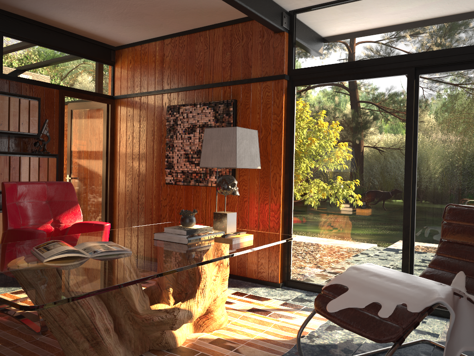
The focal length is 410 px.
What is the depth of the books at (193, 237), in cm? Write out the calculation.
Opposite edges: (154, 236), (223, 234)
Actual size: about 44.7 cm
Apparent size = sqrt((223 - 154)^2 + (236 - 234)^2) = 69 px
Depth = focal length * actual size / apparent size = 410 * 44.7 / 69 = 265.6 cm
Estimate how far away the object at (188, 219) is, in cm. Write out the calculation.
Opposite edges: (187, 210), (187, 227)
Actual size: about 11.1 cm
Apparent size = 227 - 210 = 17 px
Depth = focal length * actual size / apparent size = 410 * 11.1 / 17 = 267.7 cm
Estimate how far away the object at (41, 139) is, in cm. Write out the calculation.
Opposite edges: (47, 118), (45, 153)
Actual size: about 35.0 cm
Apparent size = sqrt((47 - 45)^2 + (153 - 118)^2) = 35 px
Depth = focal length * actual size / apparent size = 410 * 35.0 / 35 = 410.0 cm
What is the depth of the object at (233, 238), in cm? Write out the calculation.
Opposite edges: (215, 241), (252, 234)
Actual size: about 24.0 cm
Apparent size = sqrt((252 - 215)^2 + (241 - 234)^2) = 38 px
Depth = focal length * actual size / apparent size = 410 * 24.0 / 38 = 258.9 cm
